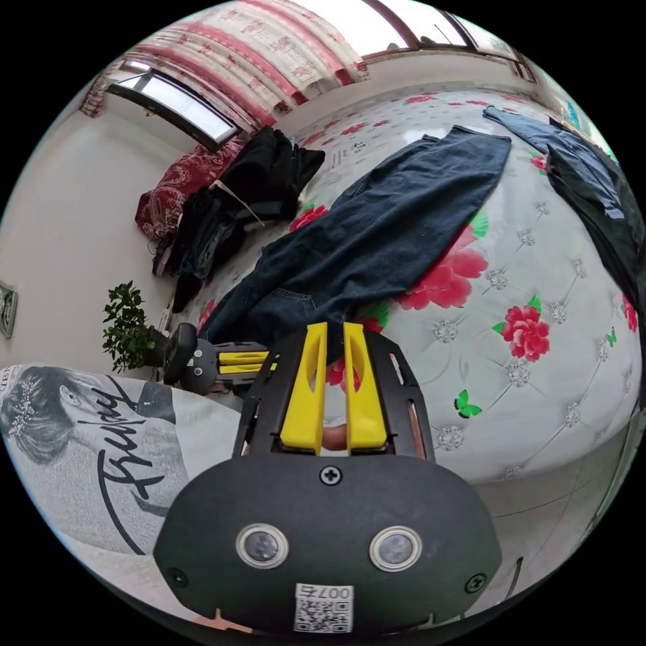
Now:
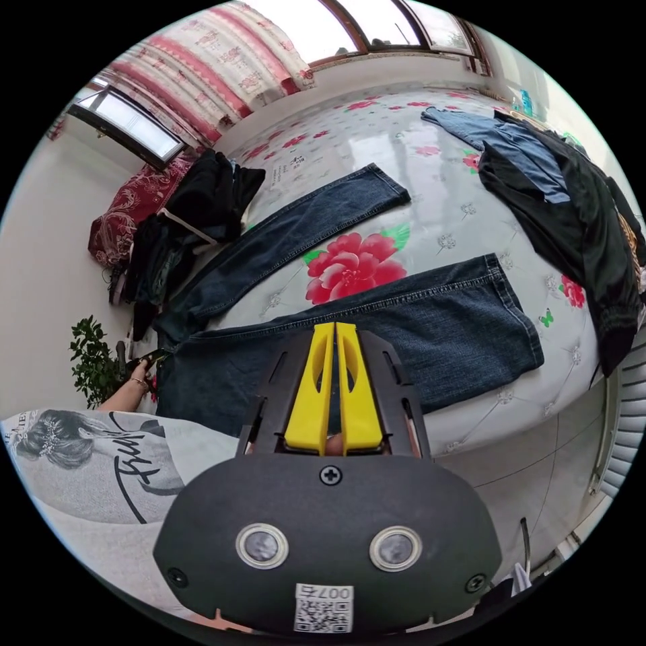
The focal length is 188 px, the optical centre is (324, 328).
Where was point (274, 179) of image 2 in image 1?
[333, 162]
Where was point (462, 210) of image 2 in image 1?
[537, 208]
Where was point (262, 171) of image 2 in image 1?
[322, 153]
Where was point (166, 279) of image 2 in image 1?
[213, 253]
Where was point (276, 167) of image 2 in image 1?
[336, 152]
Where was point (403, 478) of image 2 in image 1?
on the gripper
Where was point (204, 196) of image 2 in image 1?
[261, 169]
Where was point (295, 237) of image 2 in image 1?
[360, 216]
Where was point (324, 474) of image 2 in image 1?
on the gripper
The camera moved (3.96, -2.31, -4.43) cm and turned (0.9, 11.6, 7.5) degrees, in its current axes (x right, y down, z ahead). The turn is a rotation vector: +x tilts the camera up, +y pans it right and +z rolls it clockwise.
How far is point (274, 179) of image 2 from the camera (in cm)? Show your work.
Same point in image 1: (333, 162)
Lens distortion: too large to triangulate
Depth ≈ 59.5 cm
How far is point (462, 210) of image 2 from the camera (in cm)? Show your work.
Same point in image 1: (537, 208)
Lens distortion: too large to triangulate
Depth ≈ 27.5 cm
